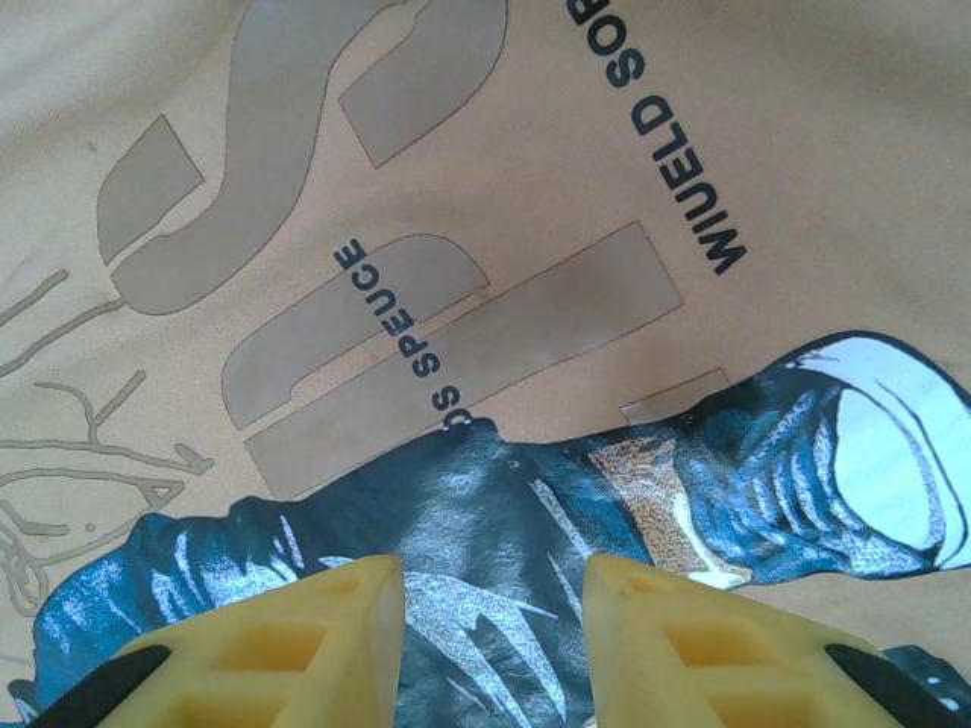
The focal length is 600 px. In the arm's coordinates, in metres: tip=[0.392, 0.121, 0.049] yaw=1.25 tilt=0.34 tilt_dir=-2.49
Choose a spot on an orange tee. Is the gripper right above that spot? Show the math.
Orange tee: at (895, 106)
Where the gripper would land: (536, 492)
Offset right in the picture ~ 0.055 m
Offset up in the picture ~ 0.072 m
Picture right, in the arm's axes = (cos(yaw), sin(yaw)) = (cos(1.25), sin(1.25)) = (0.315, 0.949)
Picture up, in the arm's axes = (-sin(yaw), cos(yaw)) = (-0.949, 0.315)
Move = offset right * picture right + offset up * picture up = 0.055 * (0.315, 0.949) + 0.072 * (-0.949, 0.315) = (-0.051, 0.075) m
New position = tip + move = (0.392, 0.121) + (-0.051, 0.075) = (0.341, 0.196) m
Distance to move = sqrt((-0.051)**2 + 0.075**2) = 0.091 m
Lined up (within 0.02 m)? 0.091 >= 0.02, so no
